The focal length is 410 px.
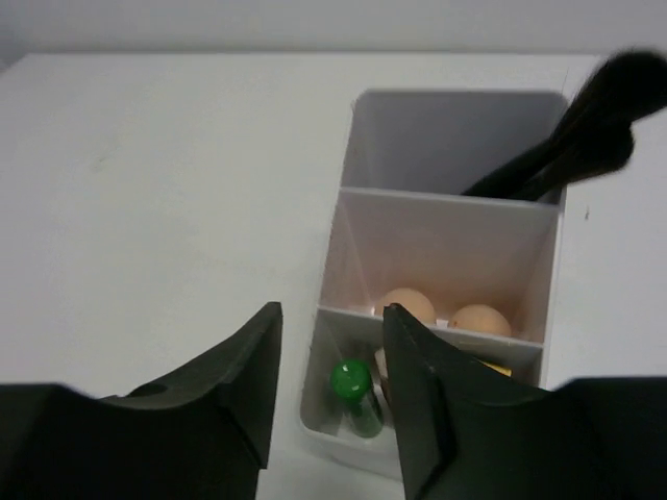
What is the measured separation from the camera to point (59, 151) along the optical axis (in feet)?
1.552

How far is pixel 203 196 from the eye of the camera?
37.7 centimetres

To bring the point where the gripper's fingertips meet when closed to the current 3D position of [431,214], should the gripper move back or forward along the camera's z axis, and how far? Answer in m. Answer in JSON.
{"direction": "forward", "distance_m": 0.036}

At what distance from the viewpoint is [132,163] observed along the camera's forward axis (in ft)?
1.415

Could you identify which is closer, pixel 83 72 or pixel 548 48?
pixel 548 48

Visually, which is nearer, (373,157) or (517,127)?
(517,127)

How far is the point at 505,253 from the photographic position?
0.191 metres

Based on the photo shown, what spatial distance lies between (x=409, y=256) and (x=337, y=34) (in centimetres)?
37.4

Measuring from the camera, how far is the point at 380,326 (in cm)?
17.5

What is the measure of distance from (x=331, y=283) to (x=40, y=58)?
0.748 metres

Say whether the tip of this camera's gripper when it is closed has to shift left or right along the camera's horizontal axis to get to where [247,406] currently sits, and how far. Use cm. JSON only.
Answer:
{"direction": "left", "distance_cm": 1.9}

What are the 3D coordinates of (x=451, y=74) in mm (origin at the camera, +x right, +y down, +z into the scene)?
(114, -186, 420)

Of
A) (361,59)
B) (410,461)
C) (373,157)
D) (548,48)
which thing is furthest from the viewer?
(361,59)

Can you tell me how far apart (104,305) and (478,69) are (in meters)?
0.412

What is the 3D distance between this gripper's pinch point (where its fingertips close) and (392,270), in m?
0.090

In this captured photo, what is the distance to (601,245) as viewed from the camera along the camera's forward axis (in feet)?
0.899

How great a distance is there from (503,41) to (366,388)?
0.409 m

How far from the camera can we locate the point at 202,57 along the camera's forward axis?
0.547m

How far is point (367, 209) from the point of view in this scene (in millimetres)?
194

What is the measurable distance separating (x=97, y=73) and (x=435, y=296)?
60.1 cm

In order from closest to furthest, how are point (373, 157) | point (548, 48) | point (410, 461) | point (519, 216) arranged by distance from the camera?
point (410, 461)
point (519, 216)
point (373, 157)
point (548, 48)

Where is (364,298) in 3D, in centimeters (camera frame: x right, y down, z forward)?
(1.4, 2.7, 25.2)

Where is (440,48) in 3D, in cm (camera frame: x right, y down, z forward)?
(11.1, -23.0, 45.3)

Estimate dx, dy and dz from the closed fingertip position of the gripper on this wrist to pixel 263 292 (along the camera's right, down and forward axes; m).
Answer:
(-0.054, 0.006, 0.152)

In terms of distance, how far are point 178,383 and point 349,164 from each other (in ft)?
0.454

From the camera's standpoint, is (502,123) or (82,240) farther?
(82,240)

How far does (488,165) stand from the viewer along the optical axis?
0.206 m
